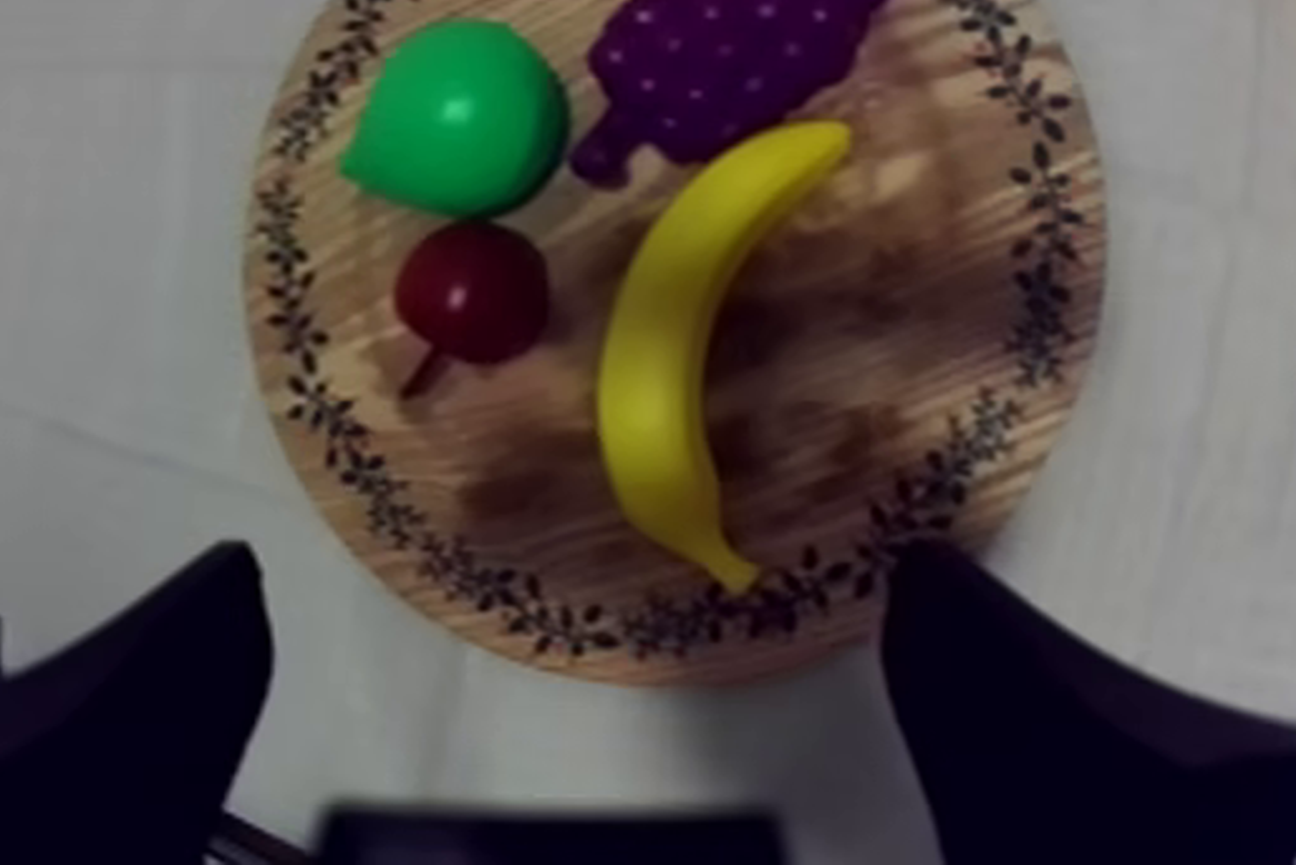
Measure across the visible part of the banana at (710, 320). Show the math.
Real span ≈ 12.5 cm
Edges: (663, 545), (748, 141)
Span in pixels = √((748 − 663)² + (545 − 141)²) = 413 px
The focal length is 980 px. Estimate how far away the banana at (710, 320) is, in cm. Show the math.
Distance = focal length × real span / span in pixels = 980 × 12.5 / 413 = 29.7 cm
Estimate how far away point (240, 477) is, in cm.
36.6
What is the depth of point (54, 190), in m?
0.399
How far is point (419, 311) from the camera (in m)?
0.300
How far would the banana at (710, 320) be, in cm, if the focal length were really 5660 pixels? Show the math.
Distance = focal length × real span / span in pixels = 5660 × 12.5 / 413 = 171.3 cm
